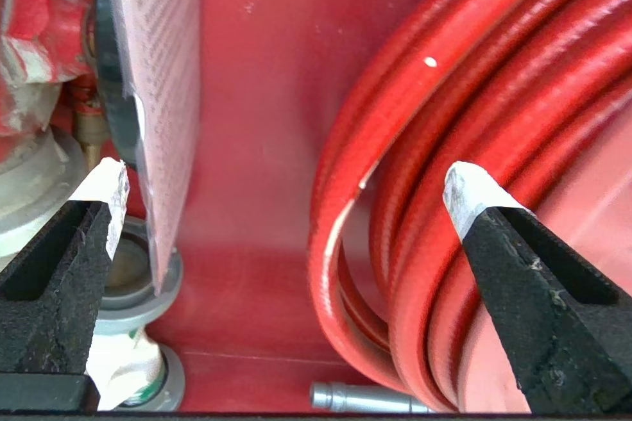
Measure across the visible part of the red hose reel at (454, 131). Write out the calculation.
Actual size ≈ 9.7 cm
Edges: (362, 75), (549, 189)
Apparent size = √((549 - 362)² + (189 - 75)²) = 219 px
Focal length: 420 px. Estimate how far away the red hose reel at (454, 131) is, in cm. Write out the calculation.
Depth = focal length × actual size / apparent size = 420 × 9.7 / 219 = 18.6 cm
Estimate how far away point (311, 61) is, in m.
0.27
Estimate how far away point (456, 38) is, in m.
0.17
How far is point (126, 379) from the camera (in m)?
0.42
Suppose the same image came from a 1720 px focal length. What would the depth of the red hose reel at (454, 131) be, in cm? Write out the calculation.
Depth = focal length × actual size / apparent size = 1720 × 9.7 / 219 = 76.2 cm
